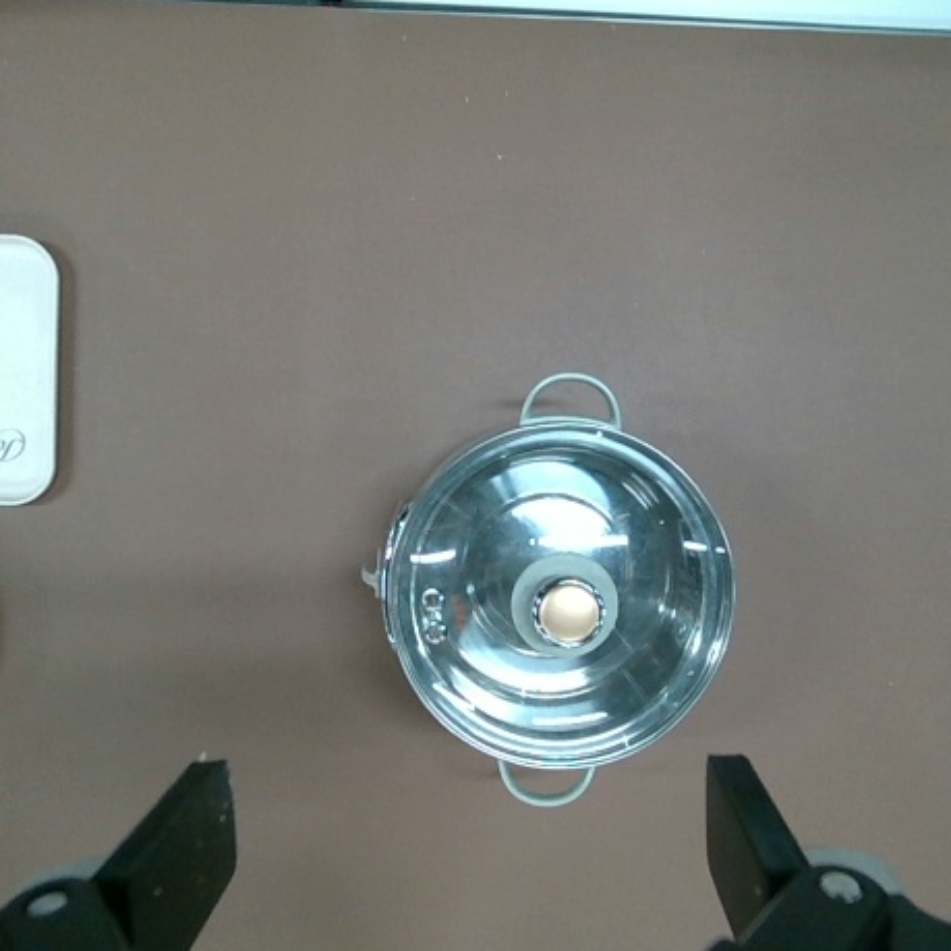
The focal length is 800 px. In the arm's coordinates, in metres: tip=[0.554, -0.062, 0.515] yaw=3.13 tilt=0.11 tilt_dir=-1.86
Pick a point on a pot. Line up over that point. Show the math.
Pot: at (552, 581)
Spot straight below the gripper: (487, 547)
Error right in the picture ≈ 0.042 m
Error up in the picture ≈ -0.011 m
Picture right, in the arm's axes = (cos(yaw), sin(yaw)) = (cos(3.13), sin(3.13)) = (-1.000, 0.012)
Picture up, in the arm's axes = (-sin(yaw), cos(yaw)) = (-0.012, -1.000)
Move = error right × picture right + error up × picture up = 0.042 × (-1.000, 0.012) + (-0.011) × (-0.012, -1.000) = (-0.042, 0.012) m
New position = tip + move = (0.554, -0.062) + (-0.042, 0.012) = (0.512, -0.050) m
Length of the move = √((-0.042)² + 0.012²) = 0.044 m
Lined up before the move (within 0.02 m)? 0.044 ≥ 0.02, so no
